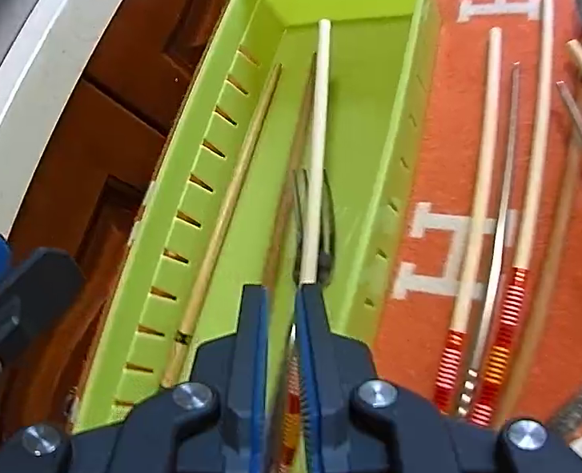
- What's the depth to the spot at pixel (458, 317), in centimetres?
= 18.8
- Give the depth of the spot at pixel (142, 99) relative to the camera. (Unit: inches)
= 14.3
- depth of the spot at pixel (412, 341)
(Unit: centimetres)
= 19.9
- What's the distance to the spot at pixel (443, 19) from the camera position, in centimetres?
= 23.8
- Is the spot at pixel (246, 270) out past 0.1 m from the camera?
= Yes
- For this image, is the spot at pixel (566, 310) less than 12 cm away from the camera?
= No
